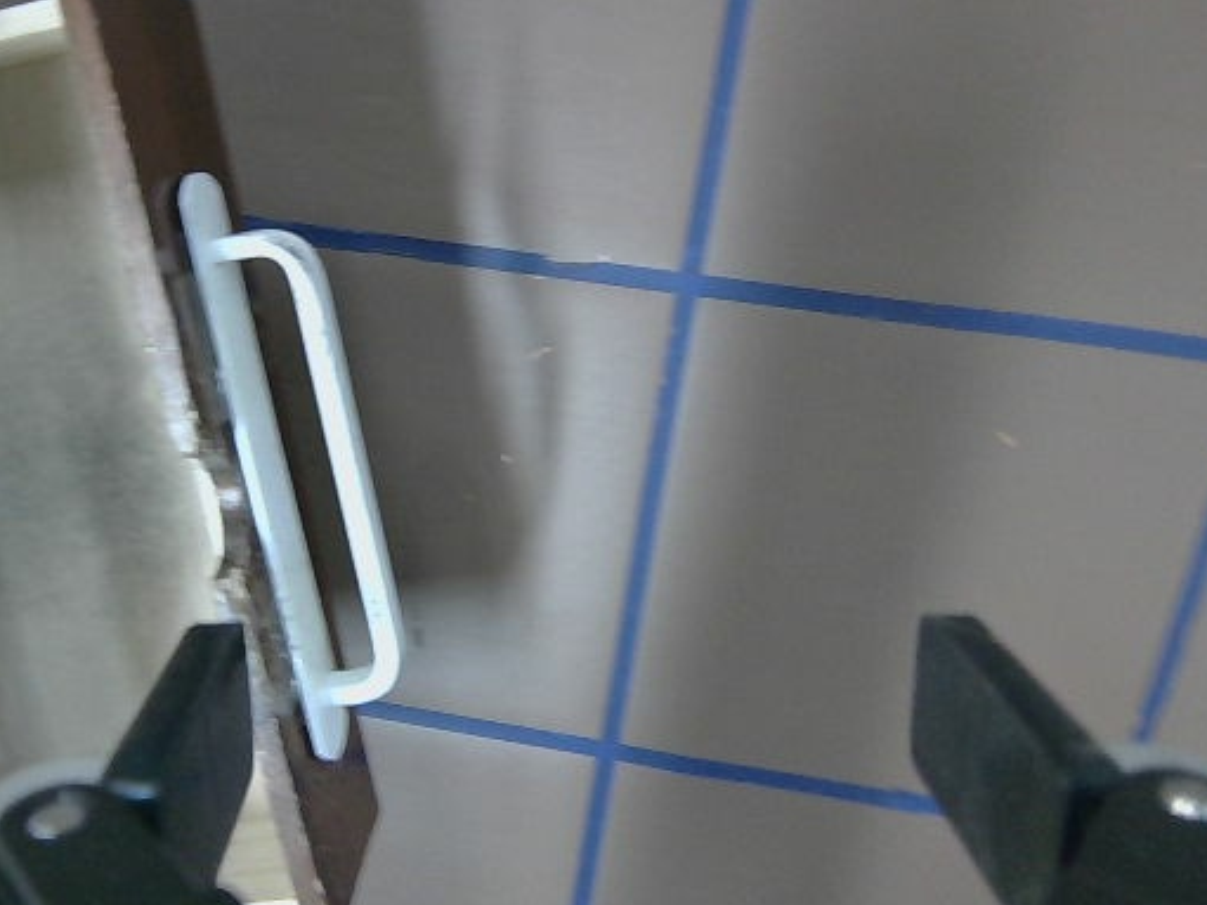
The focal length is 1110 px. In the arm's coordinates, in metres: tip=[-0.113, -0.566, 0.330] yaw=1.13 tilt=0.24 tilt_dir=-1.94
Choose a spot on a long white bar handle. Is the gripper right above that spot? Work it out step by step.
Long white bar handle: at (327, 688)
Spot straight below the gripper: (730, 290)
Offset right in the image ≈ -0.116 m
Offset up in the image ≈ -0.108 m
Image right, in the arm's axes = (cos(yaw), sin(yaw)) = (cos(1.13), sin(1.13)) = (0.427, 0.904)
Image up, in the arm's axes = (-sin(yaw), cos(yaw)) = (-0.904, 0.427)
Move = offset right × image right + offset up × image up = -0.116 × (0.427, 0.904) + (-0.108) × (-0.904, 0.427) = (0.048, -0.151) m
Target = tip + move = (-0.113, -0.566) + (0.048, -0.151) = (-0.065, -0.717) m
Length of the move = √(0.048² + (-0.151)²) = 0.158 m
Lined up (within 0.02 m)? 0.158 ≥ 0.02, so no
